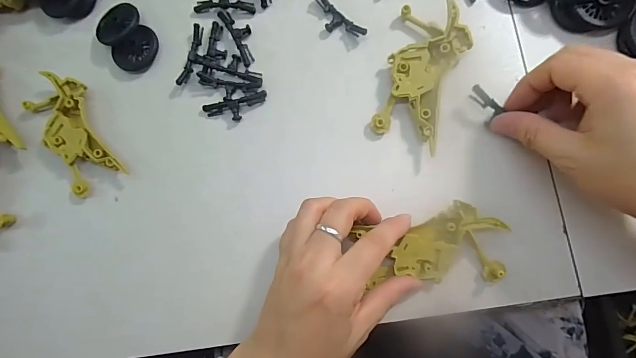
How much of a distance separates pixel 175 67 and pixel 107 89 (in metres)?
0.057

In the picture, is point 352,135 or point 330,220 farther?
point 352,135

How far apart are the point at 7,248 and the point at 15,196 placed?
0.143ft

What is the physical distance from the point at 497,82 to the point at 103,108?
0.293 metres

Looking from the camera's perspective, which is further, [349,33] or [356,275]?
[349,33]

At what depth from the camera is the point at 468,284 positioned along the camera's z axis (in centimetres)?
24.5

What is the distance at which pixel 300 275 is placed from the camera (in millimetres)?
206

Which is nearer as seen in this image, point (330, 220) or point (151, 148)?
point (330, 220)

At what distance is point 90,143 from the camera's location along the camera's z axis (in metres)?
0.277

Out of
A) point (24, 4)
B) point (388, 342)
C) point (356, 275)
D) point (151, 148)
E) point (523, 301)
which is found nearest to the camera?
point (356, 275)

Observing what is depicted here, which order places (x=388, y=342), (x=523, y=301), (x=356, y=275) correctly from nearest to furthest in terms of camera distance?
(x=356, y=275), (x=523, y=301), (x=388, y=342)

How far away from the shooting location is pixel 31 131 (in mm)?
290

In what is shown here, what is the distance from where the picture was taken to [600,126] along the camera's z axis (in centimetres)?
19.4

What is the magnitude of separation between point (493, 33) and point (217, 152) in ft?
0.715

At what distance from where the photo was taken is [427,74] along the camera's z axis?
0.848 feet

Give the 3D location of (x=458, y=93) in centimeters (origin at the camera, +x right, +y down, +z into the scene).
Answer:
(9.9, -5.9, 26.1)

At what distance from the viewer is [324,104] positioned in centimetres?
27.4

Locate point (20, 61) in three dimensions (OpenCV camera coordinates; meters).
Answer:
(-0.246, -0.097, 0.304)

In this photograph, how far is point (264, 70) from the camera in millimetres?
280

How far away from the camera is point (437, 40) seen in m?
0.257

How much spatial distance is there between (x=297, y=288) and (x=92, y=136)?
19.9cm

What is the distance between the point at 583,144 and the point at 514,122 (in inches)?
1.60

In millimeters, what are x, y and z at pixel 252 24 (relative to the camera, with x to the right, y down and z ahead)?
(-50, -118, 284)
